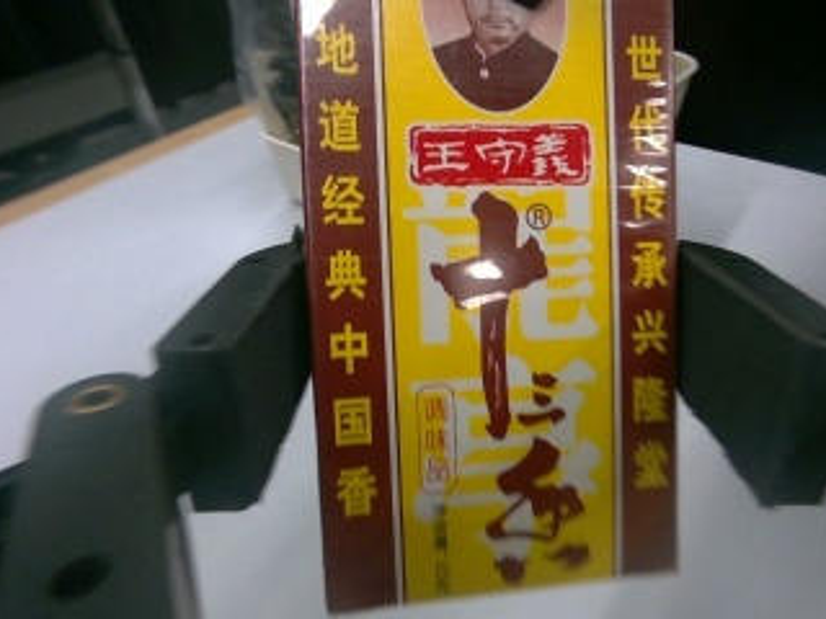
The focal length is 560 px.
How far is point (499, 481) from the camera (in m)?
0.08
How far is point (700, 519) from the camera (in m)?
0.20
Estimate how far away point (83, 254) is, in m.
0.34
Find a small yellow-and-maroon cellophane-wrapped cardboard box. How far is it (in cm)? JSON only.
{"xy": [489, 158], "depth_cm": 8.1}
